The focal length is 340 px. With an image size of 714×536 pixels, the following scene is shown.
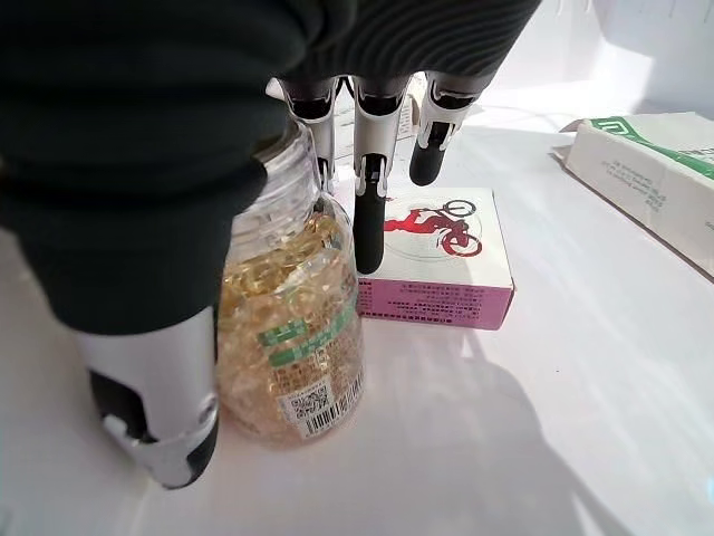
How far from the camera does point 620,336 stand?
0.119 metres

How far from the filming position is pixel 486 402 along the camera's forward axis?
0.349ft

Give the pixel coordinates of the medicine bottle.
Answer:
[292, 335]

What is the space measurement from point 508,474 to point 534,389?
0.028 meters

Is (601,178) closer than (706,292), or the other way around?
(706,292)

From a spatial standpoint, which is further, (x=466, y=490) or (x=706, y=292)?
(x=706, y=292)

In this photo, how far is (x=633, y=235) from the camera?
156mm

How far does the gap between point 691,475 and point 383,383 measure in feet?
0.275

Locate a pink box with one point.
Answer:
(441, 262)

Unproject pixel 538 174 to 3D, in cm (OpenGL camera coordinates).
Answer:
(10.8, 5.6, -19.9)

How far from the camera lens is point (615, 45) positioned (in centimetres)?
32.5

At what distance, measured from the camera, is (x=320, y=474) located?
0.096 metres

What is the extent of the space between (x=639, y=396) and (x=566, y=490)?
1.58 inches

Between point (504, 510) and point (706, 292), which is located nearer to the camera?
point (504, 510)

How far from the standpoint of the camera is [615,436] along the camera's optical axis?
3.82 inches

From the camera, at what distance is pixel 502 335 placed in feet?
0.402

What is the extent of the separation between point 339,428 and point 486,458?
0.137 ft

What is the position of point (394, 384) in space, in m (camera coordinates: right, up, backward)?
(0.014, -0.037, -0.112)

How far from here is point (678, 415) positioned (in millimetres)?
99
